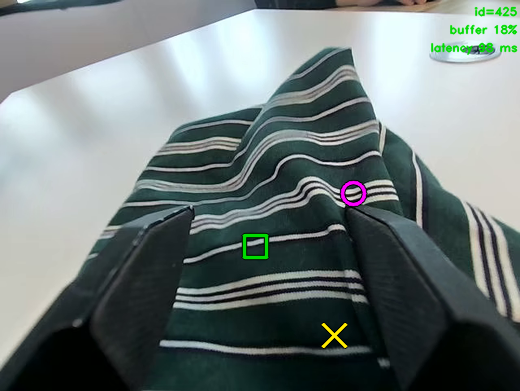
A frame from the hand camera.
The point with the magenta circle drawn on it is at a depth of 10.9 cm.
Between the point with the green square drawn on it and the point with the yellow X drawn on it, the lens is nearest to the point with the yellow X drawn on it.
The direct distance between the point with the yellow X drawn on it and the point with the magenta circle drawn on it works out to 5.8 cm.
